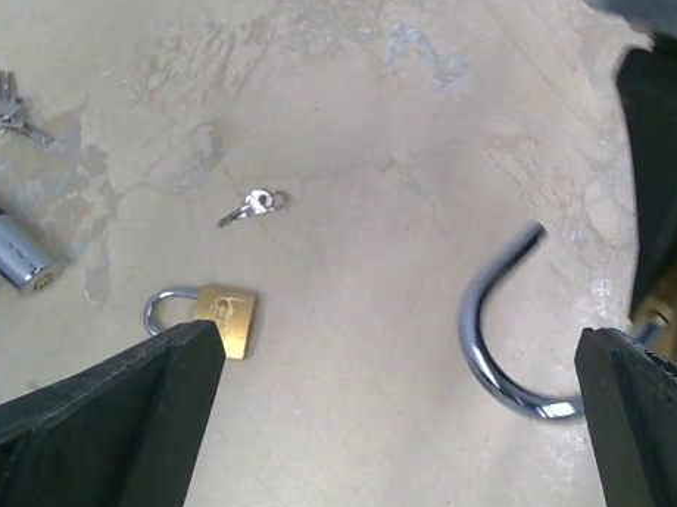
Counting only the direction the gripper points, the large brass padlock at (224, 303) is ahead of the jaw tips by 12 cm.
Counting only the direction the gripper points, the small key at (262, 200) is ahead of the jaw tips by 18 cm.
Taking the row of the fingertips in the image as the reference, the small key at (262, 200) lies above it.
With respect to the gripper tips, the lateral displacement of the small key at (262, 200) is 9 cm left.
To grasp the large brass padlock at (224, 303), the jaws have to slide left.
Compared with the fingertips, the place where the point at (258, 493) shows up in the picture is lower.
